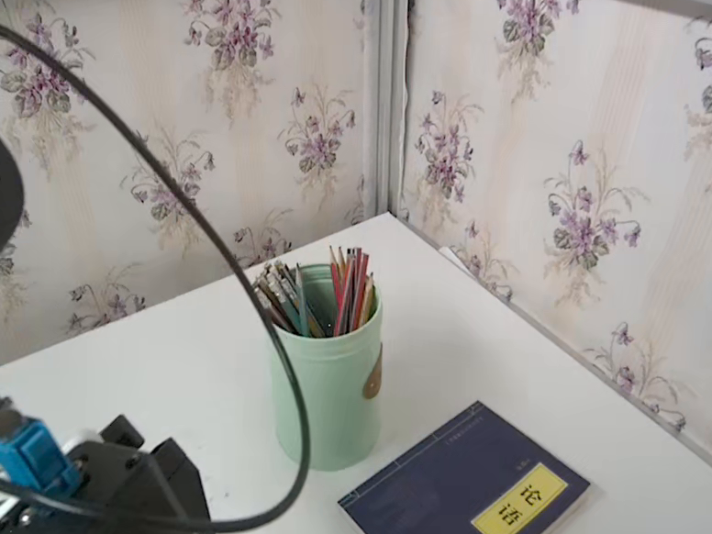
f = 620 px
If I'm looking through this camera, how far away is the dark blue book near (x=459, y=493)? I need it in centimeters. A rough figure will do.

56 cm

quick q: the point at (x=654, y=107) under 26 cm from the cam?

nope

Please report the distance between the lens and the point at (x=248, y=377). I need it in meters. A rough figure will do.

0.68 m

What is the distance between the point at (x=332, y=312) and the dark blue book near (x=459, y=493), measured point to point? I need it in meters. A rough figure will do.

0.19 m

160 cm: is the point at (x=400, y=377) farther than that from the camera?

nope

